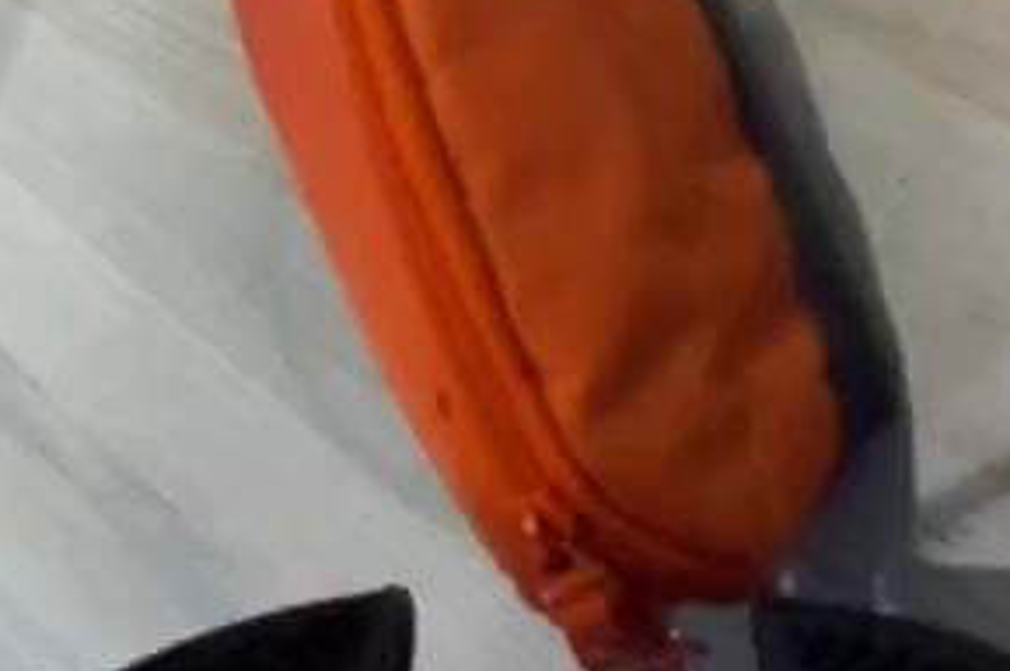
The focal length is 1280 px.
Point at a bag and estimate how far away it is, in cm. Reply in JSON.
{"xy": [491, 75], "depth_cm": 18.1}
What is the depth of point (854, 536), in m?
0.25
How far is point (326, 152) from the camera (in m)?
0.20
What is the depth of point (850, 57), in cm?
24.3
